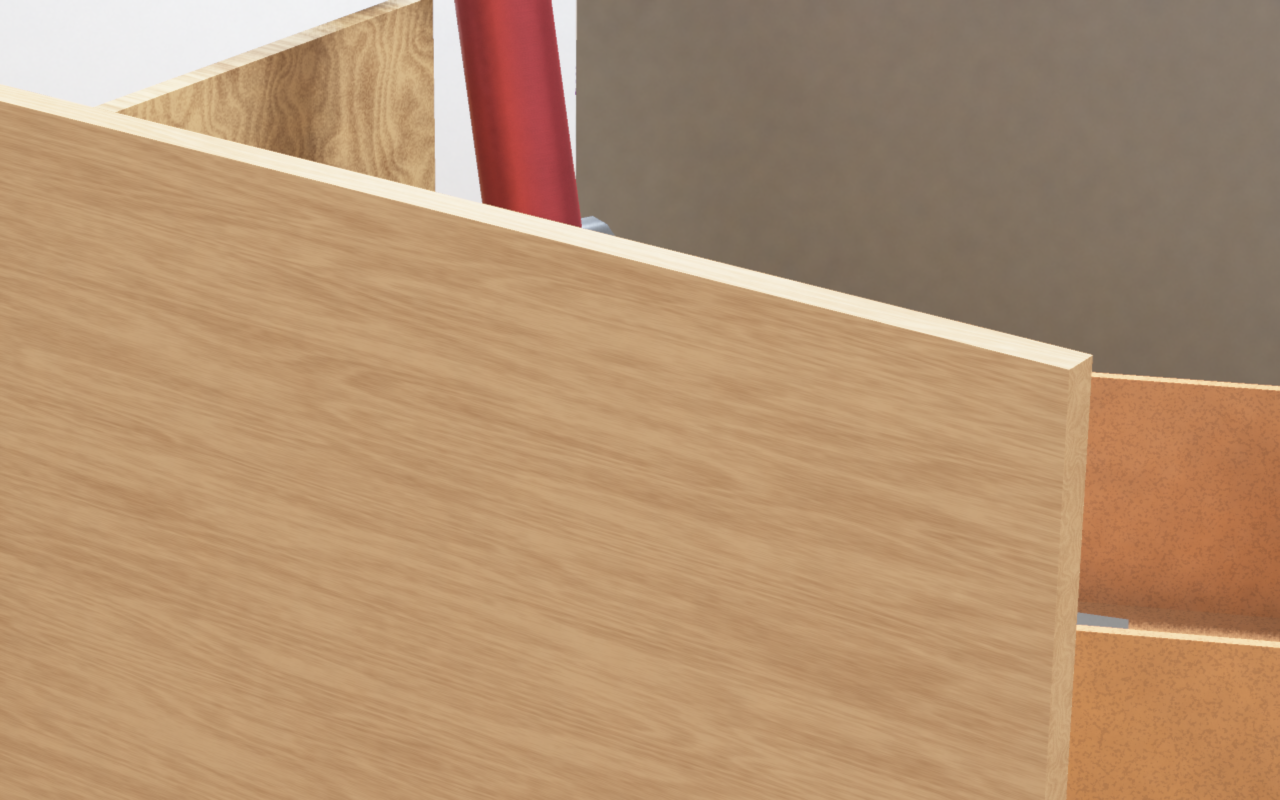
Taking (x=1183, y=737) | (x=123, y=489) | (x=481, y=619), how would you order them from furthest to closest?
(x=1183, y=737), (x=123, y=489), (x=481, y=619)

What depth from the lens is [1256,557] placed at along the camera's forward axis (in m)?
2.529

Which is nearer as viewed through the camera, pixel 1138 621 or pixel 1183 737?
pixel 1183 737

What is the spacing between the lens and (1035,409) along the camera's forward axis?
1547 mm

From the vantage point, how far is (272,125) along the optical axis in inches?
107.27

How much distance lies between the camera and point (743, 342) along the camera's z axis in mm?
1625

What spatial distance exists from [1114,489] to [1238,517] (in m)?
0.085

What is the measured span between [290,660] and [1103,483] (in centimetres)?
83.7

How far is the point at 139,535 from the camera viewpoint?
1.888m

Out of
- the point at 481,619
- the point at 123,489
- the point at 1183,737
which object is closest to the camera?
the point at 481,619

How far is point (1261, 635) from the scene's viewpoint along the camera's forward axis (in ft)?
8.261

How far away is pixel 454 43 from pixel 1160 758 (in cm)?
278.1

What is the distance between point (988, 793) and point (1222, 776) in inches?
22.40

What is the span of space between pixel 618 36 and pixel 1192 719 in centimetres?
105.5

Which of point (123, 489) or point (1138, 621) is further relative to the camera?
point (1138, 621)

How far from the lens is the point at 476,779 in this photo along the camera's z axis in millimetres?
1803

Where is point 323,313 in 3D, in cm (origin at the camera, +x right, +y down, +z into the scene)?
(-15.0, -4.1, 176.5)

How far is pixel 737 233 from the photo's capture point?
301.9 centimetres

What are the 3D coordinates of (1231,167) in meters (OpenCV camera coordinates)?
(0.434, -0.171, 2.736)

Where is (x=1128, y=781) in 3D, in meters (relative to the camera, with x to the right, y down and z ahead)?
(0.285, 0.222, 2.171)

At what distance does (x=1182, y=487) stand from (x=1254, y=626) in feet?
0.354

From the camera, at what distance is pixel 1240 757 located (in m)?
2.153
